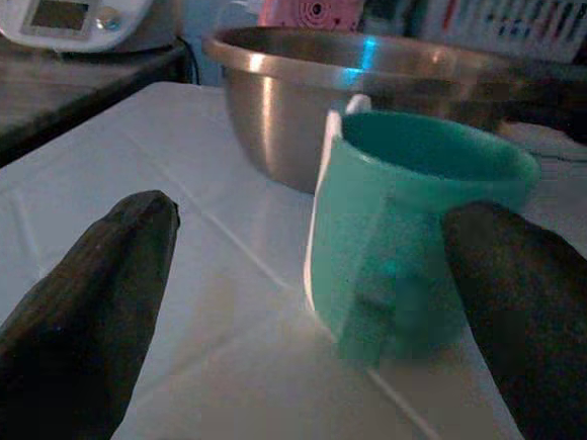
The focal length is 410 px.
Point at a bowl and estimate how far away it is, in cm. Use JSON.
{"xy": [284, 75], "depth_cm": 24.5}
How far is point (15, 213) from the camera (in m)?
0.24
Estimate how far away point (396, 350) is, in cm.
15.4
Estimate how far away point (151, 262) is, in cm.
8.1
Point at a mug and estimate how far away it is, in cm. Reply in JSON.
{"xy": [395, 169], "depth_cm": 11.9}
